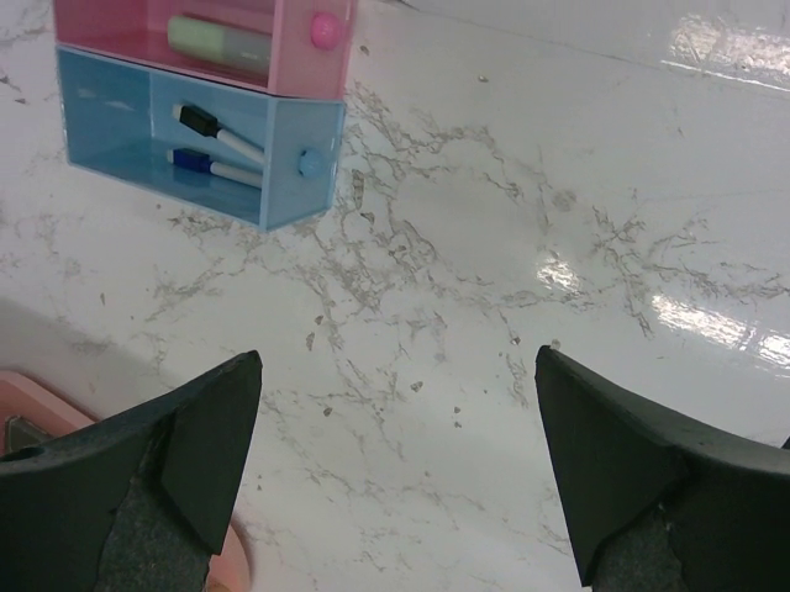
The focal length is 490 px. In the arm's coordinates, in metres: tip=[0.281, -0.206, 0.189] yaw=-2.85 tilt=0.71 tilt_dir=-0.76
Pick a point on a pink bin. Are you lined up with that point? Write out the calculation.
Pink bin: pixel (311, 31)
Where the gripper would land, going straight down: (511, 256)
Offset right in the picture ≈ -0.106 m
Offset up in the picture ≈ 0.128 m
Picture right, in the arm's axes = (cos(yaw), sin(yaw)) = (cos(-2.85), sin(-2.85)) = (-0.958, -0.287)
Picture up, in the arm's axes = (-sin(yaw), cos(yaw)) = (0.287, -0.958)
Move = offset right × picture right + offset up × picture up = -0.106 × (-0.958, -0.287) + 0.128 × (0.287, -0.958) = (0.138, -0.092) m
New position = tip + move = (0.281, -0.206) + (0.138, -0.092) = (0.419, -0.298) m
Length of the move = √(0.138² + (-0.092)²) = 0.166 m
Lined up (within 0.02 m)? 0.166 ≥ 0.02, so no
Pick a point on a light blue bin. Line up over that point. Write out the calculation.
Light blue bin: pixel (121, 128)
Where the gripper would land, going straight down: (511, 256)
Offset right in the picture ≈ -0.280 m
Offset up in the picture ≈ 0.084 m
Picture right, in the arm's axes = (cos(yaw), sin(yaw)) = (cos(-2.85), sin(-2.85)) = (-0.958, -0.287)
Picture up, in the arm's axes = (-sin(yaw), cos(yaw)) = (0.287, -0.958)
Move = offset right × picture right + offset up × picture up = -0.280 × (-0.958, -0.287) + 0.084 × (0.287, -0.958) = (0.292, 0.000) m
New position = tip + move = (0.281, -0.206) + (0.292, 0.000) = (0.573, -0.206) m
Length of the move = √(0.292² + 0.000²) = 0.292 m
Already lined up (within 0.02 m)? 0.292 ≥ 0.02, so no
